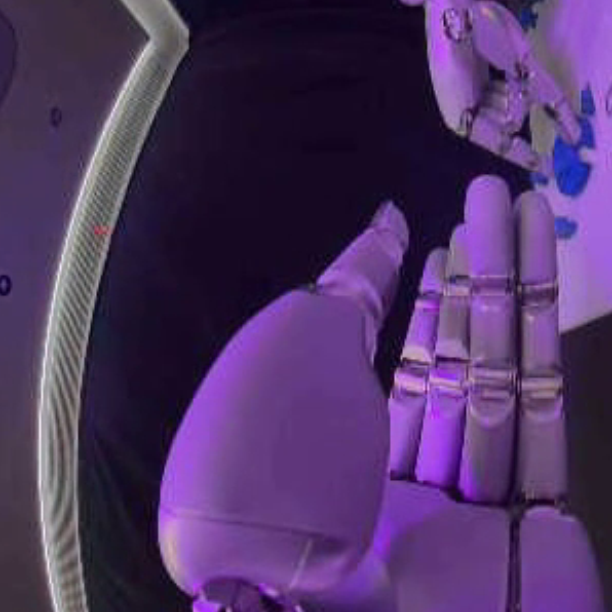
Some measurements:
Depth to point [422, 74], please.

roughly 735 millimetres

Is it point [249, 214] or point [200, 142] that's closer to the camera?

point [249, 214]

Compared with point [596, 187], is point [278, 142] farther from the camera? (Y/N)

Y

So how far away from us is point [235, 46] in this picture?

roughly 1155 millimetres

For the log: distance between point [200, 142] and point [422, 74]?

roughly 871 millimetres

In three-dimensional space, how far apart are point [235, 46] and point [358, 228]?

roughly 1102 millimetres

